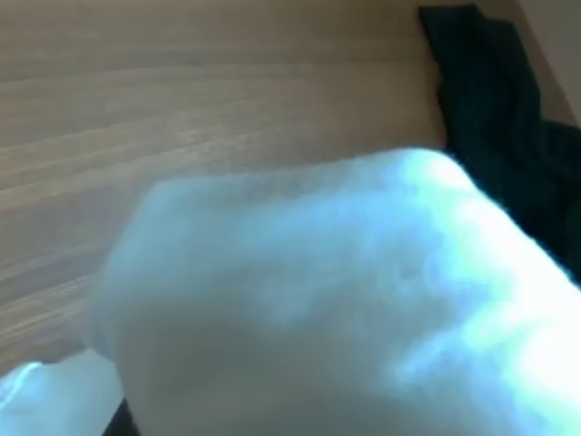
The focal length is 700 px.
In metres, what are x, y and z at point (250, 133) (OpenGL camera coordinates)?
(-0.033, 0.067, -0.546)

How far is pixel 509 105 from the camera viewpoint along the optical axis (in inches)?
29.58

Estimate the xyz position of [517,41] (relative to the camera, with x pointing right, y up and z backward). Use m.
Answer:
(0.237, 0.189, -0.772)

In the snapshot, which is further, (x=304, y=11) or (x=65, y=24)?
(x=304, y=11)

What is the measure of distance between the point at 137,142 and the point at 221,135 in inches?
2.98

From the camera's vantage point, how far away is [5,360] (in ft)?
1.21

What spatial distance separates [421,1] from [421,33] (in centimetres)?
4.6

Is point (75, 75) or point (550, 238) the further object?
point (550, 238)

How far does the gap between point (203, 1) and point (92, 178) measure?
200mm

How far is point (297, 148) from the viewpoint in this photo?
57.6 centimetres

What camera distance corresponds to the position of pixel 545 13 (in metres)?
0.92

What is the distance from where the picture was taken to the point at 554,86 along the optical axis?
3.035 feet

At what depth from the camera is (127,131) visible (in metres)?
0.47

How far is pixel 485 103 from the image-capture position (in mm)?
743

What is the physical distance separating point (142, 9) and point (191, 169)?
0.13 meters

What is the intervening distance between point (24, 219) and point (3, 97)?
8.0 centimetres

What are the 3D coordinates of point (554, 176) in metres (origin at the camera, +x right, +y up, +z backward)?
(0.264, 0.044, -0.756)

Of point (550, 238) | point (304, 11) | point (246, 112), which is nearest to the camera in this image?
point (246, 112)

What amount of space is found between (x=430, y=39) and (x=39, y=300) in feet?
1.73

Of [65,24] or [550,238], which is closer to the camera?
[65,24]

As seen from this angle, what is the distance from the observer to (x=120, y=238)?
0.43 m

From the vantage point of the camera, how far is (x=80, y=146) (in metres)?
0.44

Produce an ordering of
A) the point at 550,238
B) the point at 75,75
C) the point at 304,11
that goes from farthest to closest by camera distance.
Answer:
the point at 550,238 → the point at 304,11 → the point at 75,75
